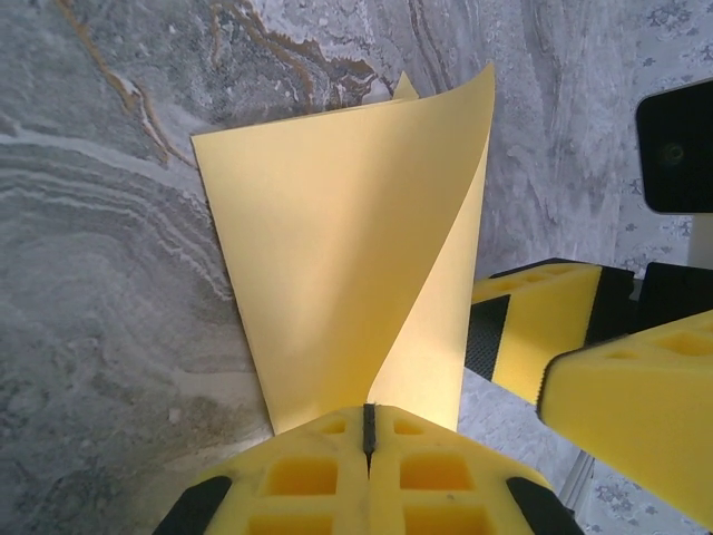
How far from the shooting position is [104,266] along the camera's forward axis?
0.221ft

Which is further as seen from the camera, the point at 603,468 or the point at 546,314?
the point at 603,468

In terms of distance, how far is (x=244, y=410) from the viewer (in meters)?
0.093

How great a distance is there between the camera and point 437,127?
107 millimetres

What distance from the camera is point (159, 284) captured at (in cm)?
7.5

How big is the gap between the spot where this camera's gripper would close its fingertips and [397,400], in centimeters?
1.6

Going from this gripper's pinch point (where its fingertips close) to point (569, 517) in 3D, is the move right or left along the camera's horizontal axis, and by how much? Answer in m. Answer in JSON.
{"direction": "right", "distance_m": 0.024}

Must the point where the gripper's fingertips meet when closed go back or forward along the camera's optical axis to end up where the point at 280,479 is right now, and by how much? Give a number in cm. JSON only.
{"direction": "back", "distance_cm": 2.4}

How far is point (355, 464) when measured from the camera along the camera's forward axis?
66mm

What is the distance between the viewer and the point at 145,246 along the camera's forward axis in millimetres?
72

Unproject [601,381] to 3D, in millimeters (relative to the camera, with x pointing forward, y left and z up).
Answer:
(90, -49, -23)

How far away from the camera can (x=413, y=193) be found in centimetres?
10.5

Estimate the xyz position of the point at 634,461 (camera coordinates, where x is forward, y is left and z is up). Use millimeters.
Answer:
(88, -55, -39)

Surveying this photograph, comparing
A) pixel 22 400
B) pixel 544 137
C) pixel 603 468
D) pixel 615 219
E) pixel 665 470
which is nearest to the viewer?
pixel 22 400

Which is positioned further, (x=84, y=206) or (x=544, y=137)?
(x=544, y=137)

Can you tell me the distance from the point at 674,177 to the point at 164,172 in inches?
6.23

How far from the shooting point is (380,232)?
0.102 meters

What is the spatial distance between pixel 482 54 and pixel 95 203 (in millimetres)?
160

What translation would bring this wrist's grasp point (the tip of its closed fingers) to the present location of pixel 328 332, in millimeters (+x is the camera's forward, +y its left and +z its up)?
(5, 9, 21)

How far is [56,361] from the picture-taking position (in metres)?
0.063

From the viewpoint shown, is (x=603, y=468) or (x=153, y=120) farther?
(x=603, y=468)

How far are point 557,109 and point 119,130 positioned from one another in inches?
10.86

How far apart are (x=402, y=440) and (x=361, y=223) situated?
4.9 cm

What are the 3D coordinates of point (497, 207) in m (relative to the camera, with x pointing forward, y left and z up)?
(0.205, -0.064, 0.028)

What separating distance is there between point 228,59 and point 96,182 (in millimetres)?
34

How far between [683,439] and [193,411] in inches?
3.70

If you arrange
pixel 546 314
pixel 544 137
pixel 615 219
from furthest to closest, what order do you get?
1. pixel 615 219
2. pixel 544 137
3. pixel 546 314
